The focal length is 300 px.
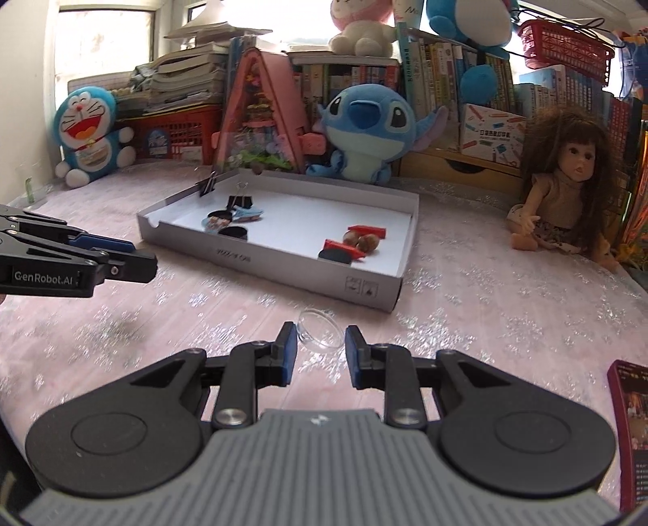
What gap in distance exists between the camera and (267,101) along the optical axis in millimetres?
451

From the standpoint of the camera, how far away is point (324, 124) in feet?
1.462

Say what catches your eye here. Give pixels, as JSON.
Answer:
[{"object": "dark red card", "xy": [629, 425]}, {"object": "clear dish", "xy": [318, 330]}]

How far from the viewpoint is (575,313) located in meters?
0.235

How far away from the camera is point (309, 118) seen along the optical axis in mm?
537

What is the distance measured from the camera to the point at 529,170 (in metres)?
0.386

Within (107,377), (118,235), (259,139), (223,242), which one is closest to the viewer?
(107,377)

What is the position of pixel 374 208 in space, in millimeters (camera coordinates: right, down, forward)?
(77, -71, 428)

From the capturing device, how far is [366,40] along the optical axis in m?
0.463

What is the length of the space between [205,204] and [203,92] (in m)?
0.290

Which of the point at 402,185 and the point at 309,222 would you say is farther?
the point at 402,185

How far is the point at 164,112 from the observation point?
56.4 cm

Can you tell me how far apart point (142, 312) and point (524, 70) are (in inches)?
30.57

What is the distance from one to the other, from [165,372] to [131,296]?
0.208 metres

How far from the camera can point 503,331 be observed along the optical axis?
221 millimetres

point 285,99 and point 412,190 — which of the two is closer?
point 285,99

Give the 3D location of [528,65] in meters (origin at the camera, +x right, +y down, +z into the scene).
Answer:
(0.444, -0.411, 0.428)

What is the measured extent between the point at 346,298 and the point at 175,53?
63.6cm
